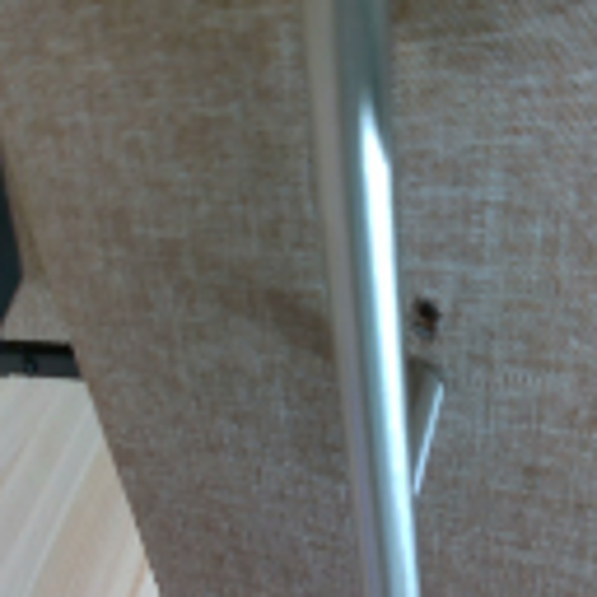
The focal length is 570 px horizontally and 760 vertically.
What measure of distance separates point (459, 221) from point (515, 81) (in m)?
0.023

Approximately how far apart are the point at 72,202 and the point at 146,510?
8.8cm

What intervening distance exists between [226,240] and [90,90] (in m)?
0.040

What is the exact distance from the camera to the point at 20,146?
0.496 ft

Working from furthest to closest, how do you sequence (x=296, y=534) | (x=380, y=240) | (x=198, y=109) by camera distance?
(x=296, y=534), (x=198, y=109), (x=380, y=240)

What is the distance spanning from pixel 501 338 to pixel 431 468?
0.037 metres

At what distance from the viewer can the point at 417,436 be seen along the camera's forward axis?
125 millimetres

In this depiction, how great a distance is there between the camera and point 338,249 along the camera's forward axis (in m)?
0.088

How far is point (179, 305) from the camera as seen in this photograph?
0.155 meters

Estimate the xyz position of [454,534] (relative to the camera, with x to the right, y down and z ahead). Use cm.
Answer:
(4.1, 4.7, 15.5)

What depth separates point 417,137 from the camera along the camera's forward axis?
0.361 feet

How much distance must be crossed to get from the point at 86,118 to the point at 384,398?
9.0 cm

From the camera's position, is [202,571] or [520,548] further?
[202,571]

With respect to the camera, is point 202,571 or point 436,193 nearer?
point 436,193

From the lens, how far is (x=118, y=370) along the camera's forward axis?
0.574 ft

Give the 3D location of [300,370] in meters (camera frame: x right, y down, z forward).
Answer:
(0.000, 0.014, 0.149)

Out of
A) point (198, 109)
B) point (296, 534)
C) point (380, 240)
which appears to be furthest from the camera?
point (296, 534)

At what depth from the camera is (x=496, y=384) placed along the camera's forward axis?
0.423 ft

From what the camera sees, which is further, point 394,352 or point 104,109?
point 104,109

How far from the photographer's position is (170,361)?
16.5 cm

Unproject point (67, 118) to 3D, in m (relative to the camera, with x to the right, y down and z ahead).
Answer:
(-0.057, -0.033, 0.142)

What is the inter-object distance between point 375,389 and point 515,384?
4.5 centimetres

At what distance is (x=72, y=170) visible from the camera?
5.84 inches
